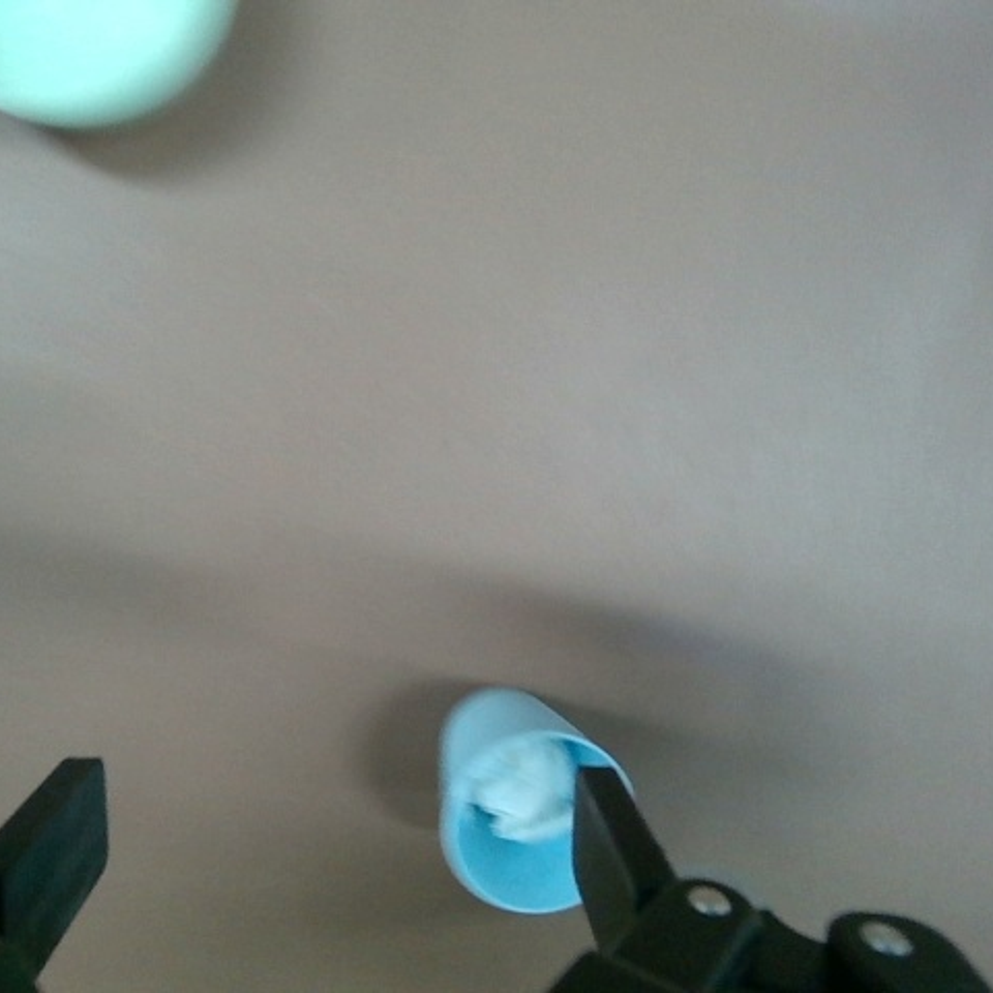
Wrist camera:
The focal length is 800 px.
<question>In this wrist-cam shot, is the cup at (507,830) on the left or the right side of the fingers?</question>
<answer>right</answer>
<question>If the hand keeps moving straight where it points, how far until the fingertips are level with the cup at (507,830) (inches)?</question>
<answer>6.7</answer>
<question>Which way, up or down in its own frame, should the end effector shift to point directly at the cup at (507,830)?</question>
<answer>down</answer>
